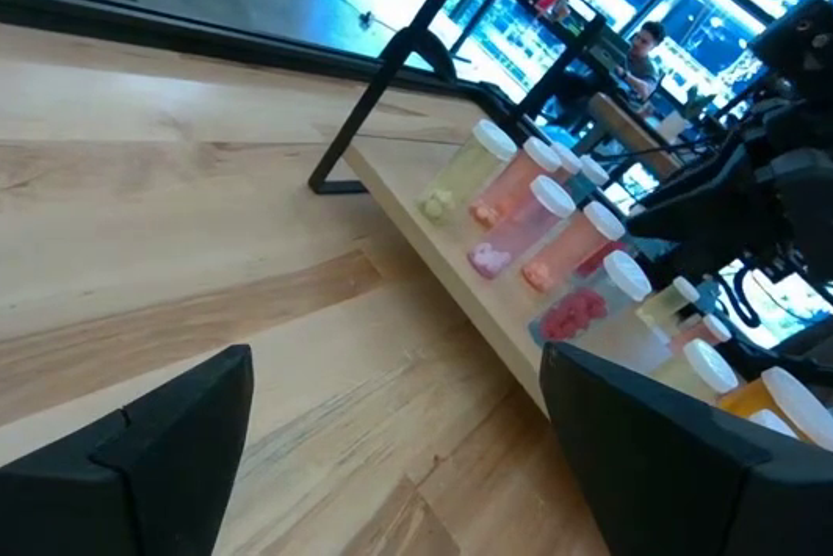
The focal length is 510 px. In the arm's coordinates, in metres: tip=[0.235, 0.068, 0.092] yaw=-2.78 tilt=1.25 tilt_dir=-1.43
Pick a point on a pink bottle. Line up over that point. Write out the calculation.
Pink bottle: at (545, 209)
Spot straight below the gripper: (205, 531)
Gap right in the image ≈ 0.114 m
Gap up in the image ≈ 0.156 m
Image right, in the arm's axes = (cos(yaw), sin(yaw)) = (cos(-2.78), sin(-2.78)) = (-0.935, -0.354)
Image up, in the arm's axes = (-sin(yaw), cos(yaw)) = (0.354, -0.935)
Move = gap right × image right + gap up × image up = 0.114 × (-0.935, -0.354) + 0.156 × (0.354, -0.935) = (-0.051, -0.186) m
Goal = tip + move = (0.235, 0.068) + (-0.051, -0.186) = (0.184, -0.118) m
Length of the move = √((-0.051)² + (-0.186)²) = 0.193 m
Lined up already (within 0.02 m)? 0.193 ≥ 0.02, so no
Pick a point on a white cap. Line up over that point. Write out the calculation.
White cap: at (630, 279)
Spot straight below the gripper: (205, 531)
Gap right in the image ≈ 0.151 m
Gap up in the image ≈ 0.116 m
Image right, in the arm's axes = (cos(yaw), sin(yaw)) = (cos(-2.78), sin(-2.78)) = (-0.935, -0.354)
Image up, in the arm's axes = (-sin(yaw), cos(yaw)) = (0.354, -0.935)
Move = gap right × image right + gap up × image up = 0.151 × (-0.935, -0.354) + 0.116 × (0.354, -0.935) = (-0.100, -0.162) m
Goal = tip + move = (0.235, 0.068) + (-0.100, -0.162) = (0.135, -0.094) m
Length of the move = √((-0.100)² + (-0.162)²) = 0.190 m
Lined up already (within 0.02 m)? 0.190 ≥ 0.02, so no
